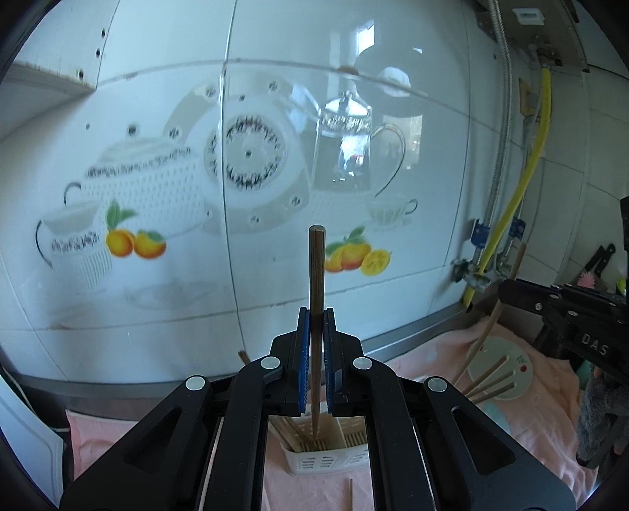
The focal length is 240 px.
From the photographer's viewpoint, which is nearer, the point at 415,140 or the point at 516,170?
the point at 415,140

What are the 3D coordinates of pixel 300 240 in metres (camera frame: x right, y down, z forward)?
(-0.017, -0.014, 0.249)

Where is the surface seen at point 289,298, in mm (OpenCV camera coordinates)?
(-32, 51, 274)

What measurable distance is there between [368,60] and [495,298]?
2.046 feet

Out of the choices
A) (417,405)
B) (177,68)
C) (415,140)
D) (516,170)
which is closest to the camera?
(417,405)

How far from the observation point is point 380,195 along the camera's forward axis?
0.263 metres

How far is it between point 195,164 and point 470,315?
1.907 ft

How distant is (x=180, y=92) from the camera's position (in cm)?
14.3

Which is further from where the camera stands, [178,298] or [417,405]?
[178,298]

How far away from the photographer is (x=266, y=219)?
0.224m

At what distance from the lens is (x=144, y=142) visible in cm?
14.8

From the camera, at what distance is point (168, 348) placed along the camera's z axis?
0.237 metres

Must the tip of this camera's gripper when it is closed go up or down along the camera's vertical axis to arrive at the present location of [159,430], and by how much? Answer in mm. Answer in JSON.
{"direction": "down", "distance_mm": 17}

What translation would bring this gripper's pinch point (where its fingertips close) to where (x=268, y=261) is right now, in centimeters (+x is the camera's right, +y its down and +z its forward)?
(-4.9, -2.7, 11.4)

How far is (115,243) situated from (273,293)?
178 millimetres

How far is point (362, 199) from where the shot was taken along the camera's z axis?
25.7cm

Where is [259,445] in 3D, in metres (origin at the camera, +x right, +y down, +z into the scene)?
(-0.015, 0.049, 0.046)

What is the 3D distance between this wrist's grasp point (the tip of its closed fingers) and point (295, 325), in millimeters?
177

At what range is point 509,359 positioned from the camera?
1.292 feet

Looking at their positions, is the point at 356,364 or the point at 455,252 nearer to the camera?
the point at 356,364

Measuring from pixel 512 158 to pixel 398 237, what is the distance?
13.78 inches

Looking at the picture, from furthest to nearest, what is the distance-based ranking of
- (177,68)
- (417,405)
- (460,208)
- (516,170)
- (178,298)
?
(516,170) > (460,208) > (178,298) > (177,68) > (417,405)

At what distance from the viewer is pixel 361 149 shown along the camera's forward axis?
0.756 feet

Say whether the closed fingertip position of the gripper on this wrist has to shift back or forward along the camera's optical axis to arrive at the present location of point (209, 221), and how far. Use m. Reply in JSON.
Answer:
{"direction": "forward", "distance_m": 0.072}

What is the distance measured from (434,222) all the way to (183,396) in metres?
0.348

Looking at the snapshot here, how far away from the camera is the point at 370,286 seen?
0.319 meters

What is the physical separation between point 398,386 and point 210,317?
0.230 meters
